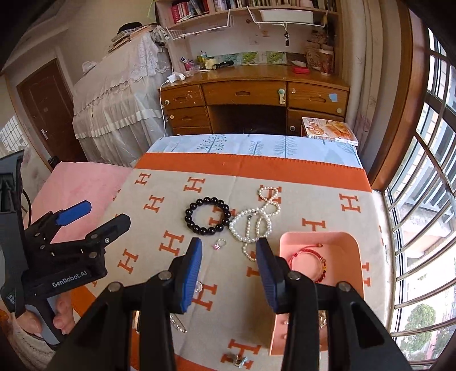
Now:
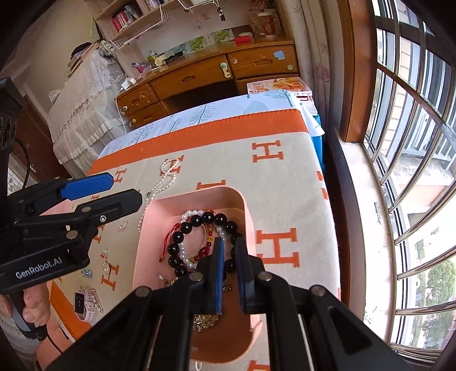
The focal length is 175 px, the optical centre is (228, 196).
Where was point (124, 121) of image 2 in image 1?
[160, 114]
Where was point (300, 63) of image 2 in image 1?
[348, 109]
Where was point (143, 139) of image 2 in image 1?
[218, 150]
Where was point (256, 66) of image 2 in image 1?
[310, 101]
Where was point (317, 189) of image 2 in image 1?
[379, 238]
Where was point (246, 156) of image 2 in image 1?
[336, 203]
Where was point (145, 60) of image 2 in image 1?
[193, 58]
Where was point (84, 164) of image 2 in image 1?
[104, 146]
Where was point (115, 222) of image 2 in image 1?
[206, 239]
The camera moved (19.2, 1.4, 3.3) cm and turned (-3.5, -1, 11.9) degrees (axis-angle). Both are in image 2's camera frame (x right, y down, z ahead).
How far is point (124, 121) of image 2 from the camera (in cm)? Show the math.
Match in image 1: (160, 114)
Lens distortion: too large to triangulate
Estimated depth ≈ 110.7 cm
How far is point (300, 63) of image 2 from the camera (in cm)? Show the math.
Match in image 1: (348, 109)
Lens distortion: too large to triangulate
Estimated depth ≈ 59.9 cm
